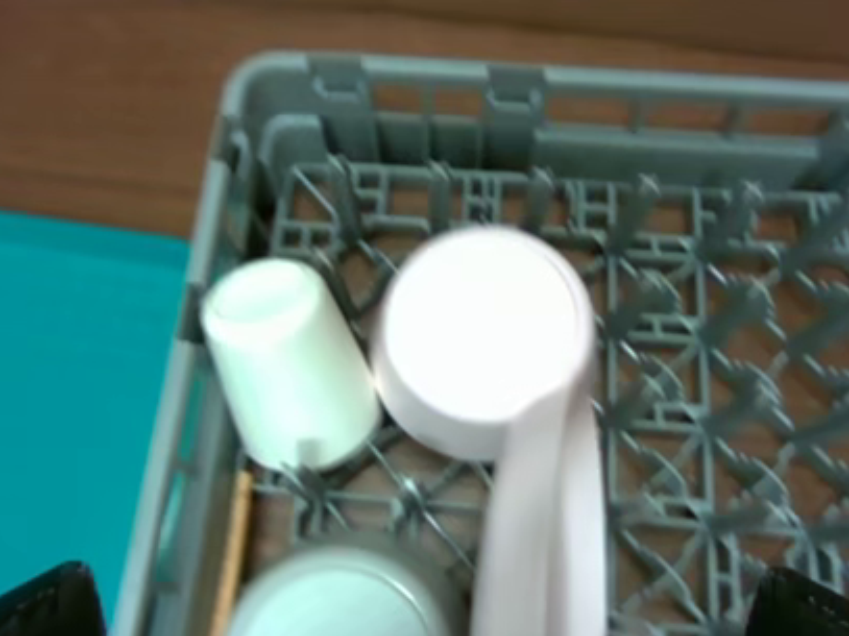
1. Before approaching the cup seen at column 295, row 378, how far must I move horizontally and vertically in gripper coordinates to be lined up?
5.8 cm to the left and 6.5 cm down
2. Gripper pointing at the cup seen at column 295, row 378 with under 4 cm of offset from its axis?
no
